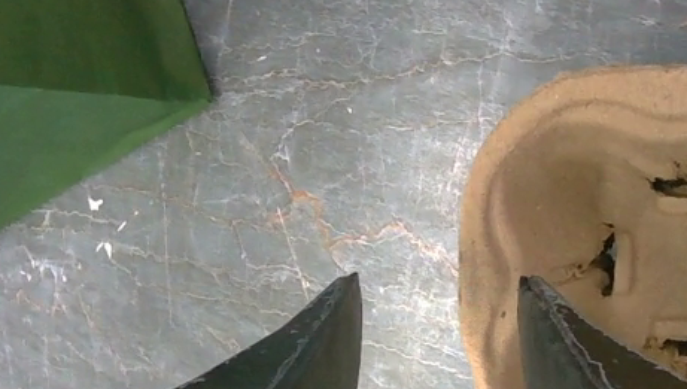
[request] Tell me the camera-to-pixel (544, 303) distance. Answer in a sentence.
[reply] The range from the camera to pixel (544, 303) is 11.5 centimetres.
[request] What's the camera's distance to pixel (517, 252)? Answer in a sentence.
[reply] The camera is separated from pixel (517, 252) by 15.9 centimetres.
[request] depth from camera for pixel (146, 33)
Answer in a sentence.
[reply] From the viewpoint of this photo, pixel (146, 33) is 28.6 centimetres away.
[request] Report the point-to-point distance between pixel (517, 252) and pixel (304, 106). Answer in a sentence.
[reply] Pixel (517, 252) and pixel (304, 106) are 14.7 centimetres apart.
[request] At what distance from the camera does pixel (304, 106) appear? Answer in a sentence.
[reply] From the viewpoint of this photo, pixel (304, 106) is 28.3 centimetres away.
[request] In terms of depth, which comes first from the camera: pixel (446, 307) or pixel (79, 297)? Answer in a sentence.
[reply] Comparing how far pixel (446, 307) and pixel (79, 297) are from the camera, the nearer is pixel (446, 307).
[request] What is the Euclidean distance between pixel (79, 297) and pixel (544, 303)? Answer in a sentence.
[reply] The vector from pixel (79, 297) to pixel (544, 303) has a length of 32.1 centimetres.
